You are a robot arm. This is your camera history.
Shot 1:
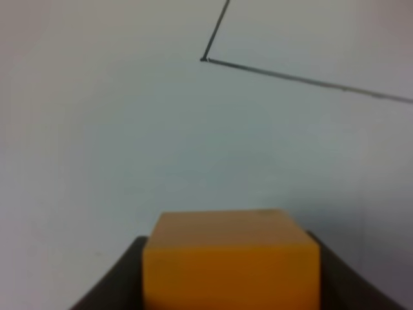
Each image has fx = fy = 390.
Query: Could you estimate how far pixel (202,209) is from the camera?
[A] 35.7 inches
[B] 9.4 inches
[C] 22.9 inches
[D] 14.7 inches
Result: [B] 9.4 inches
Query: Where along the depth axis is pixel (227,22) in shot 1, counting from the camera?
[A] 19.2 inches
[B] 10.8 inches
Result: [B] 10.8 inches
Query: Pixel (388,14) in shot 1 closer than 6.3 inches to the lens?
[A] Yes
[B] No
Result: [B] No
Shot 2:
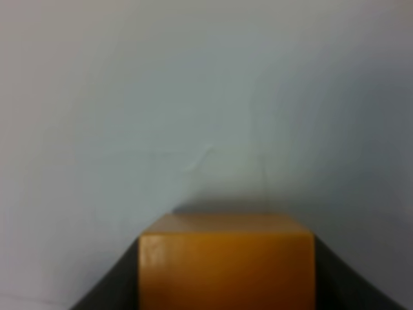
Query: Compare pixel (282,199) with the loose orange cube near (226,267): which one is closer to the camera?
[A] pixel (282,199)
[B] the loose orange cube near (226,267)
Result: [B] the loose orange cube near (226,267)
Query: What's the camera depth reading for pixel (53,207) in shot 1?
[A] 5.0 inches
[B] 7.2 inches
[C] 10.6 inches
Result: [C] 10.6 inches
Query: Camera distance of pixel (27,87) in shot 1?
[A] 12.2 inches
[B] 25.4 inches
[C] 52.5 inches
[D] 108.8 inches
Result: [A] 12.2 inches
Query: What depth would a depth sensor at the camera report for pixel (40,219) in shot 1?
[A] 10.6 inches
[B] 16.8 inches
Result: [A] 10.6 inches
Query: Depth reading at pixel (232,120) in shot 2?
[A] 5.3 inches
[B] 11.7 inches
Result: [A] 5.3 inches
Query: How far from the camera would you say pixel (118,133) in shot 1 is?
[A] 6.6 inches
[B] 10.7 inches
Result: [B] 10.7 inches
